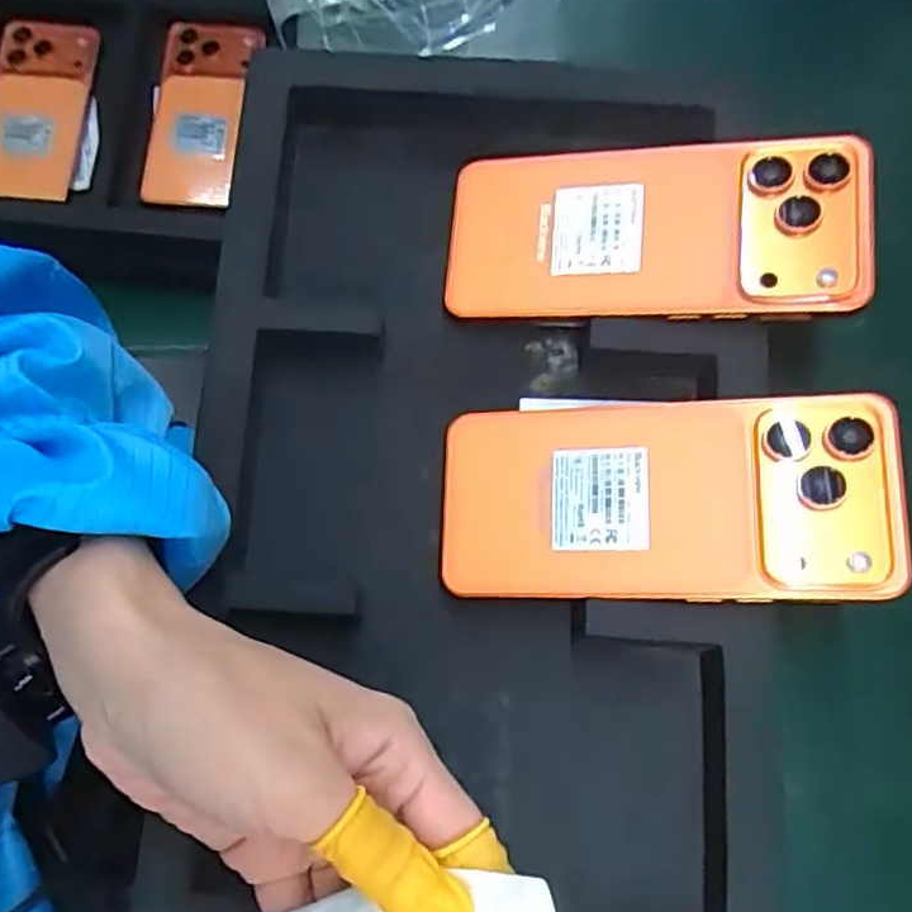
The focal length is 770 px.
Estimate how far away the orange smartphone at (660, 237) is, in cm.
31.4
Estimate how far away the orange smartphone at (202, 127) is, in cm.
59.7
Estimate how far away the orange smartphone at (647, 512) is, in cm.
29.2
